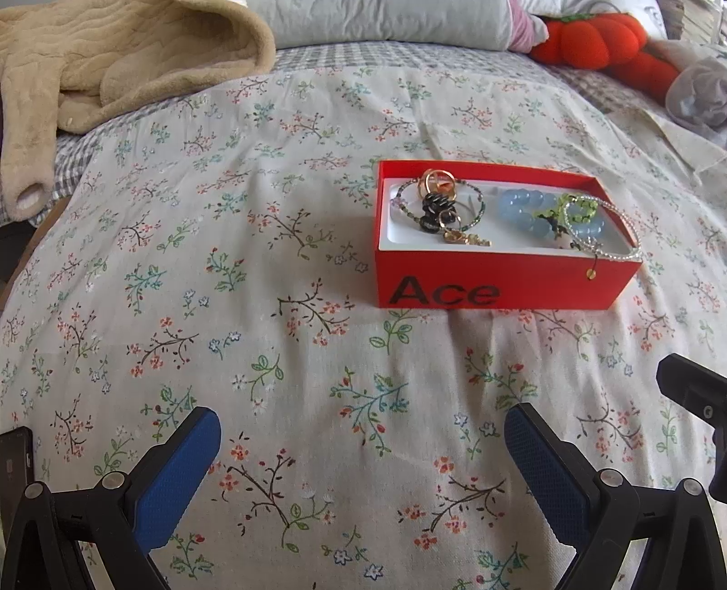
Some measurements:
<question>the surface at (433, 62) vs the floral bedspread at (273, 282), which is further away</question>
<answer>the surface at (433, 62)</answer>
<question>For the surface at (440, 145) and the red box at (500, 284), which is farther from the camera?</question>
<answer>the surface at (440, 145)</answer>
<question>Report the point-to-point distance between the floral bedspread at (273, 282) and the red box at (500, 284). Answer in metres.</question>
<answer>0.158 m</answer>
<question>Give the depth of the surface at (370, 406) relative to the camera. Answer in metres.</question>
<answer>0.190 m</answer>
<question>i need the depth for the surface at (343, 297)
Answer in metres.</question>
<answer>0.233 m</answer>
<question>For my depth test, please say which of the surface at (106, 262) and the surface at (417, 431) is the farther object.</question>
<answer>the surface at (106, 262)</answer>
